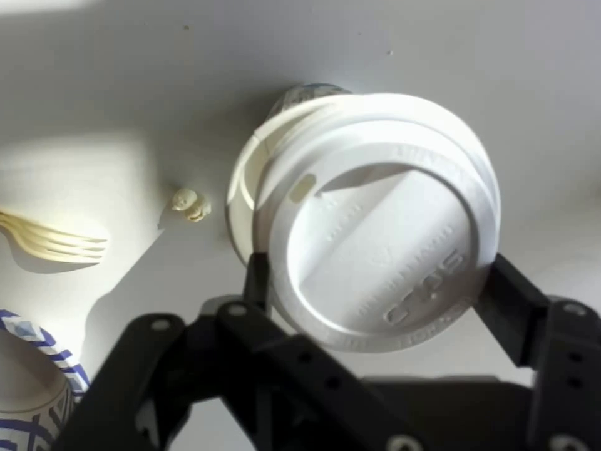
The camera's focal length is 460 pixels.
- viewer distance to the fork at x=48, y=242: 28.8 cm
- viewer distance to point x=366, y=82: 26.7 cm
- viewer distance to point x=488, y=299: 15.5 cm
